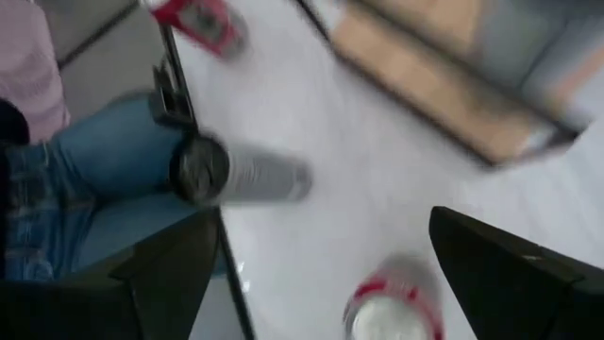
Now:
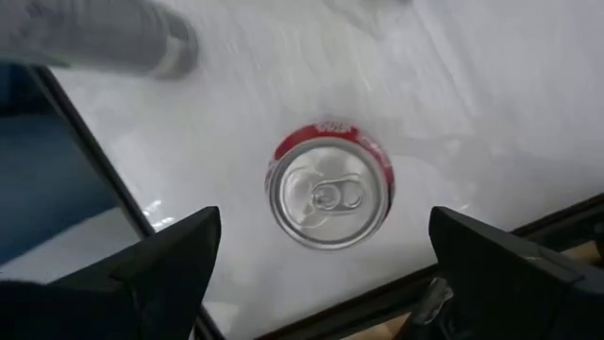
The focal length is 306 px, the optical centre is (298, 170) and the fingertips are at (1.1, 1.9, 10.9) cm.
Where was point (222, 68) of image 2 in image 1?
[327, 199]
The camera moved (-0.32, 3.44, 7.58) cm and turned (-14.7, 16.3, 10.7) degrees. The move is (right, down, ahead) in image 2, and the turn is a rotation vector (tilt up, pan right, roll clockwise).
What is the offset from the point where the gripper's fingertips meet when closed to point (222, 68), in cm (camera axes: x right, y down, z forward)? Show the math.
Match in image 1: (327, 199)
Lens distortion: small
With the camera's turn undone = (327, 199) rotated by (14.7, -16.3, -10.7) degrees = (237, 122)
Disparity in y = 122 − 68 = 54 px
Pixels from centre = 122 − 170 = -48 px
Depth = (focal length × move down − pixels from centre × move ahead) / disparity = (306 × 3.44 − (-48) × 7.58) / 54 = (1052.64 − (-363.84)) / 54 = 1416.48 / 54 = 26.2 cm
Right of the camera = (x − centre x) × depth / focal length = (222 − 298) × 26.2 / 306 = -6.5 cm
Down from the camera = (y − centre y) × depth / focal length = (68 − 170) × 26.2 / 306 = -8.7 cm
From the fingertips = (right, down, depth) − fingertips = (-6.5, -8.7, 26.2) − (1.1, 1.9, 10.9) = (-7.6, -10.6, 15.3) cm
Would closing now pinch that exact spot? no
